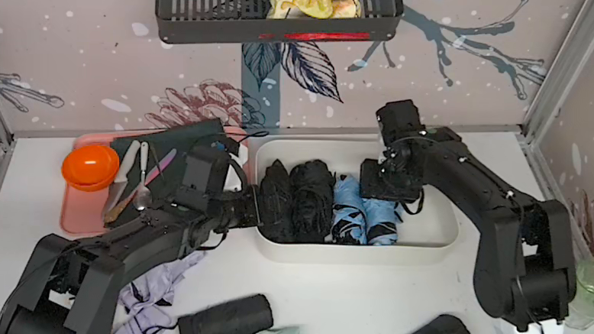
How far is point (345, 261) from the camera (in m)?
1.010
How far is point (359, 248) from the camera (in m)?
0.996
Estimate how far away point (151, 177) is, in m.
1.143
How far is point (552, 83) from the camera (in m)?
1.160
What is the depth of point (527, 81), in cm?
120.8
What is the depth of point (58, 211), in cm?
109.4
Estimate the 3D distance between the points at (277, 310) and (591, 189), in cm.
66.4
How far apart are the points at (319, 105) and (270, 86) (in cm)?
12.2
